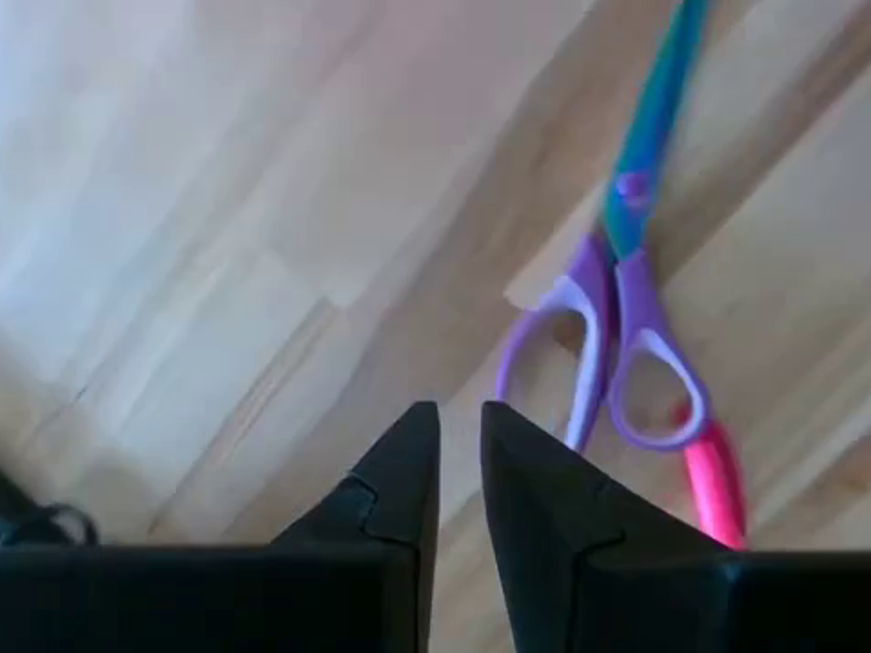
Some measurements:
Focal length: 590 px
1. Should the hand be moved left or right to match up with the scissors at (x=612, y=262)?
right
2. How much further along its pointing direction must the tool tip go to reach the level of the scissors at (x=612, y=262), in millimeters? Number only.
116
